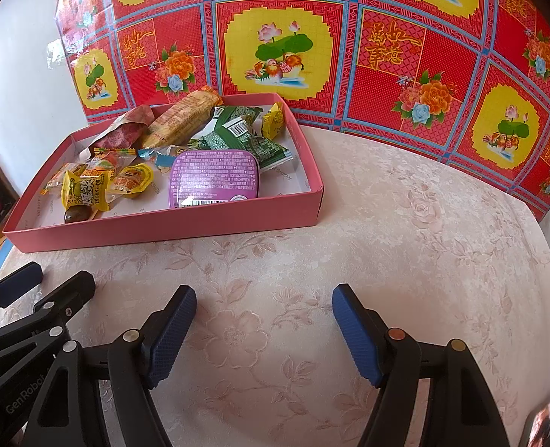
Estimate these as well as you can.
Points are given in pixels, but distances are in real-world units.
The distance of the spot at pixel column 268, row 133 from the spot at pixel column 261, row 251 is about 11.6 cm.
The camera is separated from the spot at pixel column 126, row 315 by 10.7 cm.
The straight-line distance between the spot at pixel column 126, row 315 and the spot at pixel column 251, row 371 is 7.8 cm.
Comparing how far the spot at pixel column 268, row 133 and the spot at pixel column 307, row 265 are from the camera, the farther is the spot at pixel column 268, row 133.
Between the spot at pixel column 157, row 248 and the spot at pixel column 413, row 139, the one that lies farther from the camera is the spot at pixel column 413, row 139.
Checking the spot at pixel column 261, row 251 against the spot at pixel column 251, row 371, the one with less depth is the spot at pixel column 251, row 371.
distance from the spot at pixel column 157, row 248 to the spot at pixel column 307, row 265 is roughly 9.6 cm
